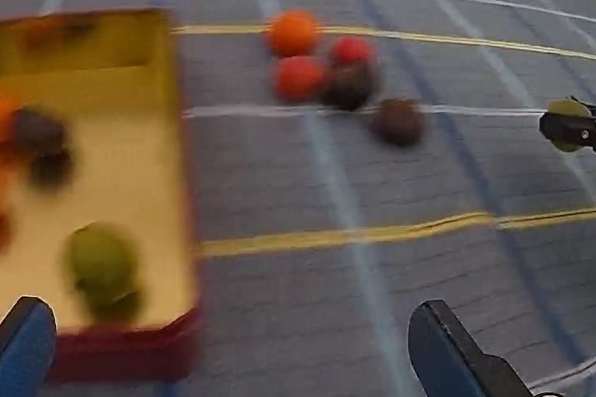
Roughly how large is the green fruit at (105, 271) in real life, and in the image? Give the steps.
Physical size ≈ 3.6 cm
Opposite edges: (86, 226), (118, 301)
Apparent size = √((118 − 86)² + (301 − 226)²) = 82 px
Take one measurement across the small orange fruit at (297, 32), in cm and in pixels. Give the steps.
Physical size ≈ 4.2 cm
Opposite edges: (266, 36), (320, 30)
Apparent size = √((320 − 266)² + (36 − 30)²) = 54 px
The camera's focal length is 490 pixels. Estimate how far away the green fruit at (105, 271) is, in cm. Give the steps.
Distance from the camera = focal length × physical size ÷ apparent size = 490 × 3.6 ÷ 82 = 21.5 cm
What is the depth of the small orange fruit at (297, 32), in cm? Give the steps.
Distance from the camera = focal length × physical size ÷ apparent size = 490 × 4.2 ÷ 54 = 38.1 cm
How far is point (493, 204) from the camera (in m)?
0.280
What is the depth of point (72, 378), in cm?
18.2
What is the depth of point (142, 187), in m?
0.276
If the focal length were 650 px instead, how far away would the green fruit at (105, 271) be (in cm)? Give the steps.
Distance from the camera = focal length × physical size ÷ apparent size = 650 × 3.6 ÷ 82 = 28.5 cm
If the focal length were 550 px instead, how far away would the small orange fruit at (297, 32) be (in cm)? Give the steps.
Distance from the camera = focal length × physical size ÷ apparent size = 550 × 4.2 ÷ 54 = 42.8 cm
